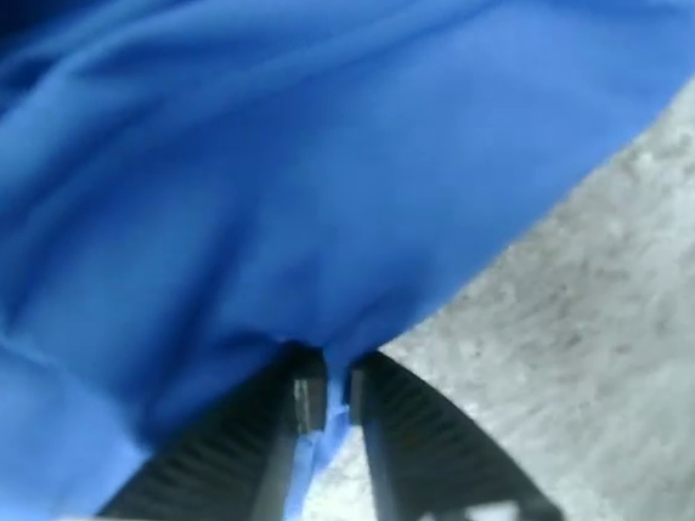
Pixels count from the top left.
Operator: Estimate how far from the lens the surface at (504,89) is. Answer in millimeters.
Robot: Roughly 95 millimetres
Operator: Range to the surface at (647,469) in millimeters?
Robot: Roughly 155 millimetres
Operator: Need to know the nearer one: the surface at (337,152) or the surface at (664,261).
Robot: The surface at (337,152)
